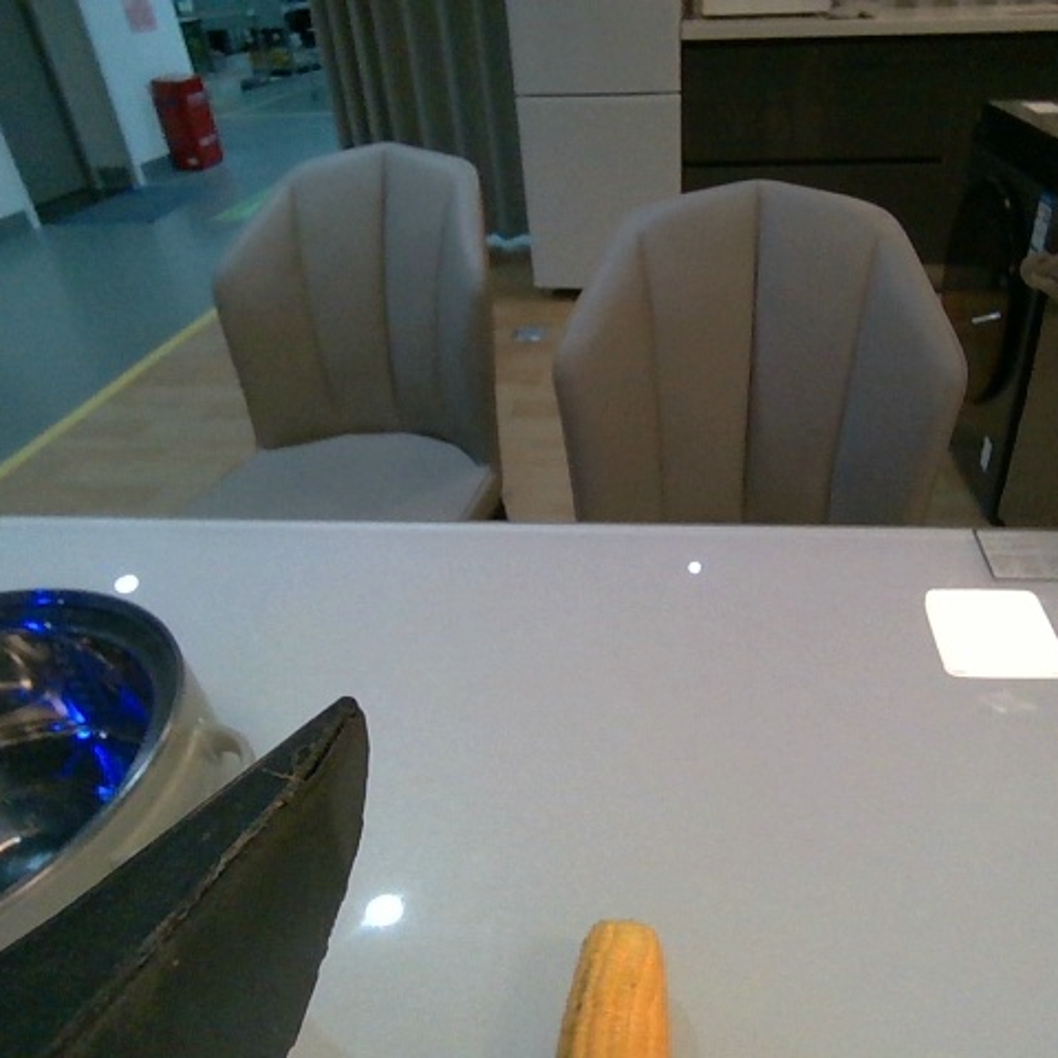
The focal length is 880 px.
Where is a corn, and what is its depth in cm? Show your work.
Location: (616, 995)
Edges: (571, 989), (666, 989)
Span in the image = 666 - 571 = 95 px
Real span ≈ 4.1 cm
Depth = focal length * real span / span in the image = 880 * 4.1 / 95 = 38.0 cm
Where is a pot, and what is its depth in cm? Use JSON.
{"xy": [49, 730], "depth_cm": 47.2}
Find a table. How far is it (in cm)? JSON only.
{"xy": [721, 664], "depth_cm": 64.3}
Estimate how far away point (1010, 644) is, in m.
0.658
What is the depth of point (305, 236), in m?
1.368
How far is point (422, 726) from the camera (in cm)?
59.1
